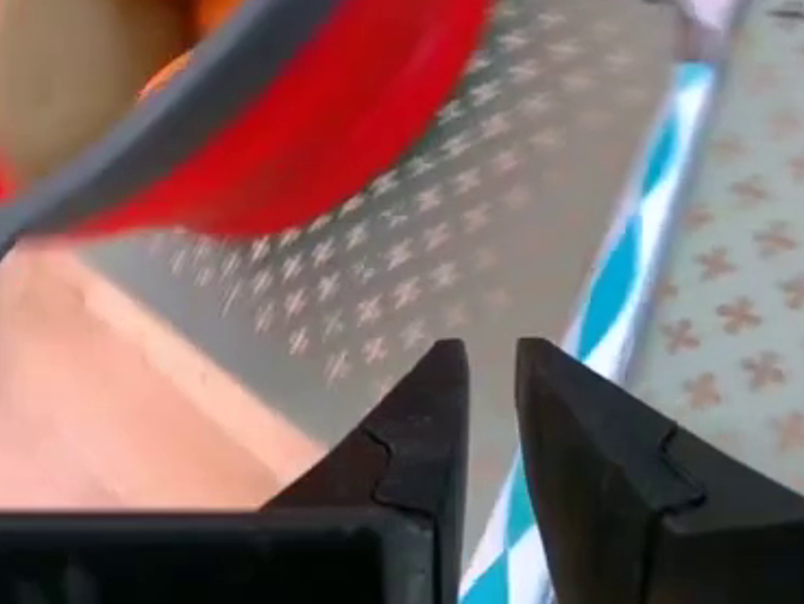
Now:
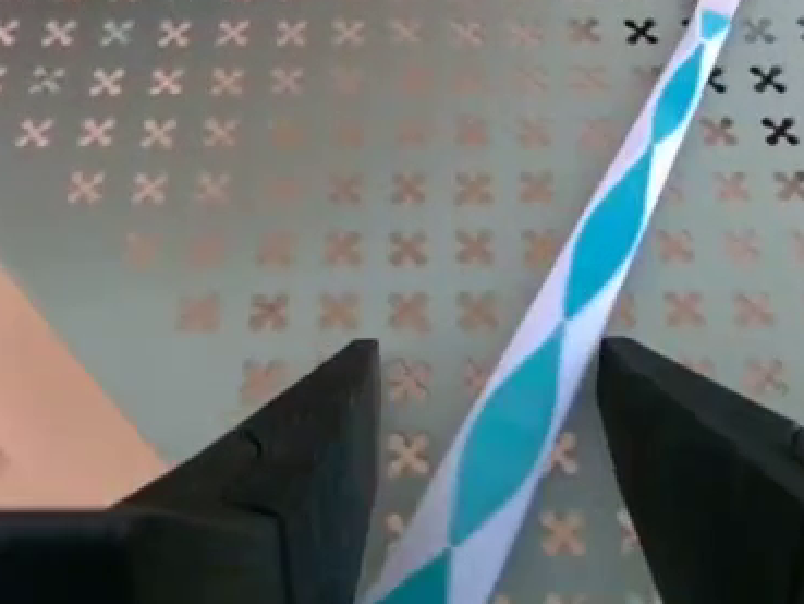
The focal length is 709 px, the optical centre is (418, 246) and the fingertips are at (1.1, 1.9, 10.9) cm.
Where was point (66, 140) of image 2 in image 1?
[359, 361]
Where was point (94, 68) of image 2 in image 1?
[359, 301]
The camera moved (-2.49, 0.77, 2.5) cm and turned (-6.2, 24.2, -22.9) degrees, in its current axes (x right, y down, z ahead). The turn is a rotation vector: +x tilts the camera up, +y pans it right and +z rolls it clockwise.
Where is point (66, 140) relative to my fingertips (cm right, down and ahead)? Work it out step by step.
Same point in image 1: (359, 361)
Lens distortion: small
Corrected for the turn = (359, 361) rotated by (6.2, -24.2, 22.9) degrees = (4, 194)
Shift in x = 4 − 66 = -62 px
Pixels from centre = 4 − 418 = -414 px
Depth = (focal length × move right − pixels from centre × move ahead) ÷ shift = (709 × (-2.49) − (-414) × 2.5) ÷ (-62) = (-1765.41 − (-1035)) ÷ (-62) = -730.41 ÷ (-62) = 11.8 cm
Right of the camera = (x − centre x) × depth ÷ focal length = (66 − 418) × 11.8 ÷ 709 = -5.9 cm
Down from the camera = (y − centre y) × depth ÷ focal length = (140 − 246) × 11.8 ÷ 709 = -1.8 cm
From the fingertips = (right, down, depth) − fingertips = (-5.9, -1.8, 11.8) − (1.1, 1.9, 10.9) = (-7.0, -3.7, 0.9) cm
Would the fingertips close on that exact spot? no
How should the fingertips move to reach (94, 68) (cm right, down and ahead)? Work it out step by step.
Same point in image 1: (359, 301)
Lens distortion: small
Corrected for the turn = (359, 301) rotated by (6.2, -24.2, 22.9) degrees = (31, 131)
Shift in x = 31 − 94 = -63 px
Pixels from centre = 31 − 418 = -387 px
Depth = (focal length × move right − pixels from centre × move ahead) ÷ shift = (709 × (-2.49) − (-387) × 2.5) ÷ (-63) = (-1765.41 − (-967.5)) ÷ (-63) = -797.91 ÷ (-63) = 12.7 cm
Right of the camera = (x − centre x) × depth ÷ focal length = (94 − 418) × 12.7 ÷ 709 = -5.8 cm
Down from the camera = (y − centre y) × depth ÷ focal length = (68 − 246) × 12.7 ÷ 709 = -3.2 cm
From the fingertips = (right, down, depth) − fingertips = (-5.8, -3.2, 12.7) − (1.1, 1.9, 10.9) = (-6.9, -5.1, 1.8) cm
Would the fingertips close on that exact spot? no
